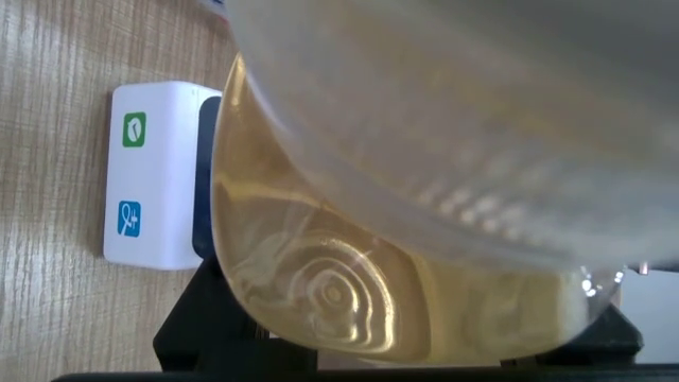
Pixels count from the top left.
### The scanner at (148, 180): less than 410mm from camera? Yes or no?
yes

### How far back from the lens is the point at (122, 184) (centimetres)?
approximately 17.5cm

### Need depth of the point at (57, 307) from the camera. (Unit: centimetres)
approximately 17.0cm

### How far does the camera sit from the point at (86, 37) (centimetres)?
approximately 17.6cm

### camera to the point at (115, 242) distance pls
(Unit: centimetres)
approximately 17.6cm

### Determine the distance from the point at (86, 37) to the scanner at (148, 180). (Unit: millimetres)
approximately 82mm

